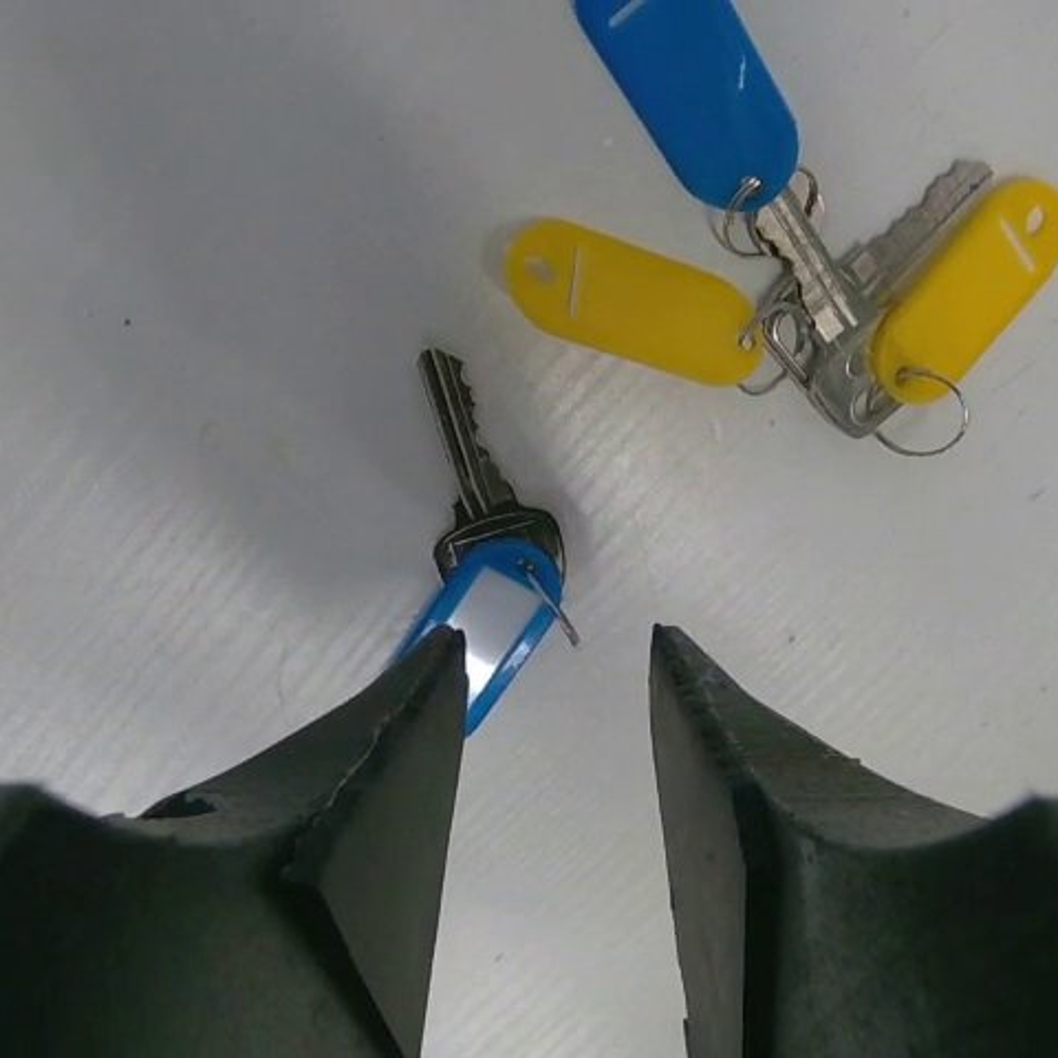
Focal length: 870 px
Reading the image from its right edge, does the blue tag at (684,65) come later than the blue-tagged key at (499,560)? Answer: no
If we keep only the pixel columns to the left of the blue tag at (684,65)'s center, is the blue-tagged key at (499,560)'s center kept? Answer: yes
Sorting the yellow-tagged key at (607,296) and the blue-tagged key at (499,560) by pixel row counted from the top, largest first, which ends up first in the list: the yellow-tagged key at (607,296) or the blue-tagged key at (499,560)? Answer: the blue-tagged key
